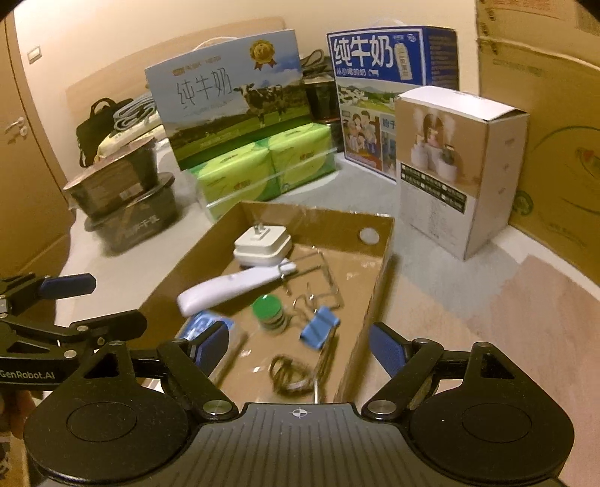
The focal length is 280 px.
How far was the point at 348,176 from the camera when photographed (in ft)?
1.637

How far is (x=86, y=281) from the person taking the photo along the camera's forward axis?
19.1 cm

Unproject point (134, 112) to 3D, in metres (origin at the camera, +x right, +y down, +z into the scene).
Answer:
(-0.629, -0.556, 0.824)

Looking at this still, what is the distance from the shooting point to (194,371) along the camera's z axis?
72 millimetres

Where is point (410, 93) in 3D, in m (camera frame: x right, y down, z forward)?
(0.132, -0.196, 0.273)

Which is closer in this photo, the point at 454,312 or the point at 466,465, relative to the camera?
the point at 466,465

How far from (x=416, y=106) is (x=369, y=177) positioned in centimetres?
23.1

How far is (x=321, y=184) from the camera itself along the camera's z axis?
1.627 ft

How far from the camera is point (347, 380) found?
203 millimetres

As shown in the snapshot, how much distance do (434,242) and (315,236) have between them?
15.7cm

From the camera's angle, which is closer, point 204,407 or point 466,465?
point 466,465

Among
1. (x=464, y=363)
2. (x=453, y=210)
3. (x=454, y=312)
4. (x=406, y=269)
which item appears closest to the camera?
(x=464, y=363)

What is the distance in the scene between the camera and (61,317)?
0.357 meters

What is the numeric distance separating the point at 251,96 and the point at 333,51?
17.3 cm

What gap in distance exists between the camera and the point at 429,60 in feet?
0.881

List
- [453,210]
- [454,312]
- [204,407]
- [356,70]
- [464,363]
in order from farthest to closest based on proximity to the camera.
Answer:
[356,70], [453,210], [454,312], [464,363], [204,407]

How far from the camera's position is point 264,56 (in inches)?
15.04

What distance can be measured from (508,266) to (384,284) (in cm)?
16.9

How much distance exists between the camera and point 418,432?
4.6 cm

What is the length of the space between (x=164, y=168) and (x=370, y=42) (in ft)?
1.446

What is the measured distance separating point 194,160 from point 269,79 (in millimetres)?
194

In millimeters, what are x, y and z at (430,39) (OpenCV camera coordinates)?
(169, -284, 248)
